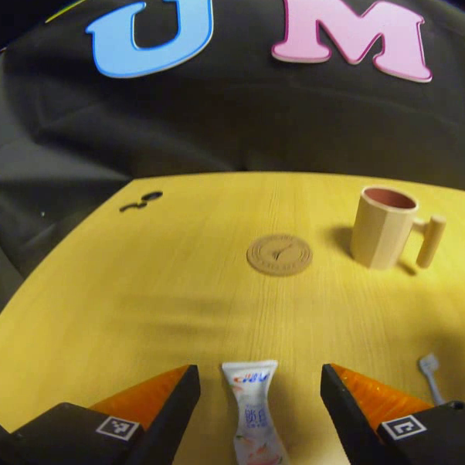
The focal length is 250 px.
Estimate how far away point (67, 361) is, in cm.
20.9
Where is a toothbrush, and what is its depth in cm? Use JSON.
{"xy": [428, 369], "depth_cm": 19.5}
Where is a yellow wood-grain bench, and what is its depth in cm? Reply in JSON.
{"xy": [153, 301], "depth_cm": 29.2}
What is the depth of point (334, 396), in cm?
11.2
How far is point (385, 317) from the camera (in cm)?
26.1
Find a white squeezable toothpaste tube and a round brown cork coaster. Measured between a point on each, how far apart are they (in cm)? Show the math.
White squeezable toothpaste tube: at (255, 432), depth ≈ 14.4 cm
Round brown cork coaster: at (280, 254), depth ≈ 35.7 cm
Gap across the image ≈ 16.1 cm
Depth gap = 35.7 − 14.4 = 21.3 cm
Straight-line distance = √(gap across the image² + depth gap²) = √(16.1² + 21.3²) = 26.7 cm
